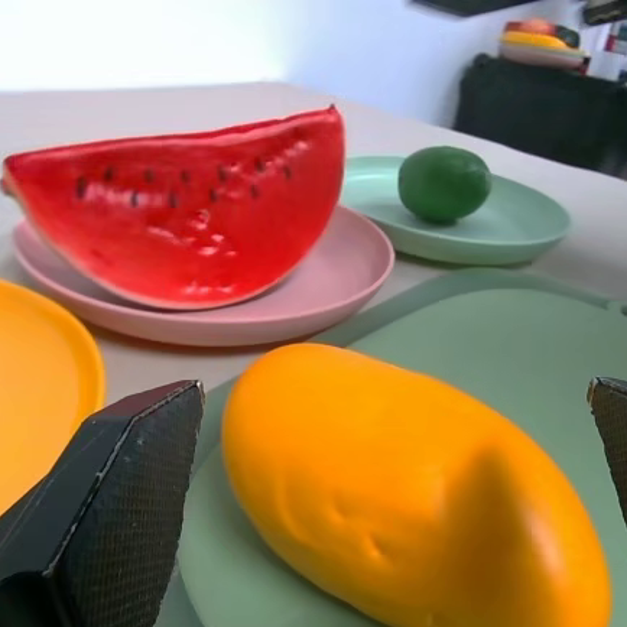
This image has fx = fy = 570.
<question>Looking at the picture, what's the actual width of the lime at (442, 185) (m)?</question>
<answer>0.064 m</answer>
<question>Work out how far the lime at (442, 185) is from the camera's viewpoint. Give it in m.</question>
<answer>0.387 m</answer>
